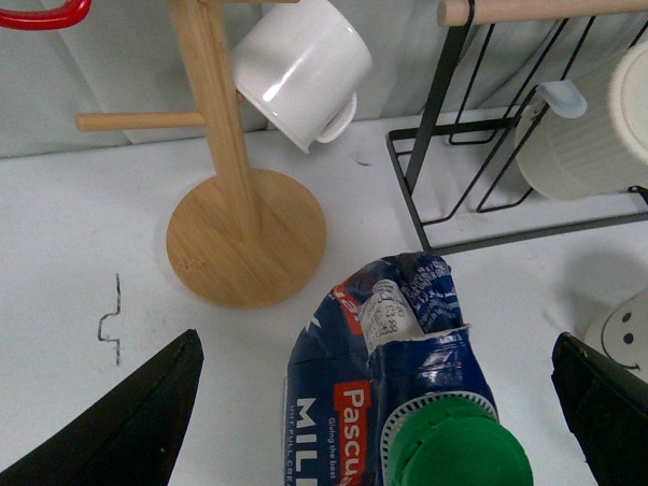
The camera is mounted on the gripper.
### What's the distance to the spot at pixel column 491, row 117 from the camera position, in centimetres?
The depth is 41.9 centimetres.

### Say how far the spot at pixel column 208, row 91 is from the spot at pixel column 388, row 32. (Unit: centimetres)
Roughly 16.6 centimetres in a straight line.

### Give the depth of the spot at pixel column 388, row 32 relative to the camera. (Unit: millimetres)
That's 311 millimetres.

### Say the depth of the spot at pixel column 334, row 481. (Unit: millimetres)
It's 151 millimetres away.

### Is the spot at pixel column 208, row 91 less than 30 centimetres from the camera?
Yes.

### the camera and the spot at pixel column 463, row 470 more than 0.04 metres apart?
Yes.

